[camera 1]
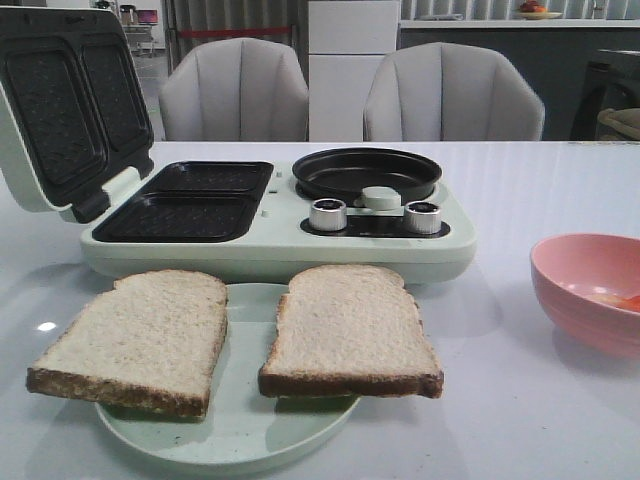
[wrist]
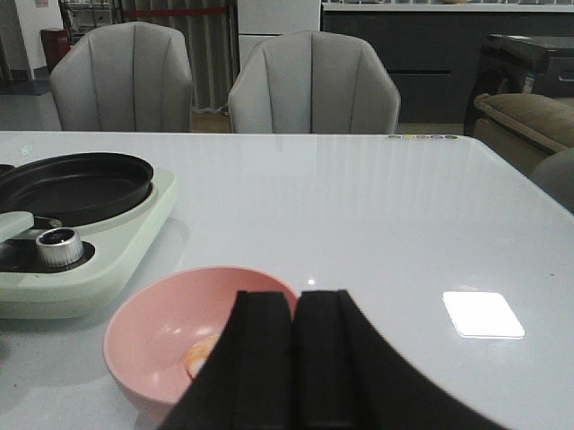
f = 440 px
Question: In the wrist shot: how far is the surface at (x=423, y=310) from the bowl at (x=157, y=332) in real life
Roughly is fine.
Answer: Looks like 0.24 meters.

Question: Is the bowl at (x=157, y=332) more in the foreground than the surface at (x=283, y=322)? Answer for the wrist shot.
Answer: No

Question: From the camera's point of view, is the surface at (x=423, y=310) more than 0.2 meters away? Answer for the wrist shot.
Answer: Yes

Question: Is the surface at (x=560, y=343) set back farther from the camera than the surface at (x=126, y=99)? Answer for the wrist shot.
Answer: No

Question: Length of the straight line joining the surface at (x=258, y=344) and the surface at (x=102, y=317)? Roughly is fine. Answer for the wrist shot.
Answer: I get 0.35 meters.

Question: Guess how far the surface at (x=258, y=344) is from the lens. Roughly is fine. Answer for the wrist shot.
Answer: About 0.09 meters from the camera.

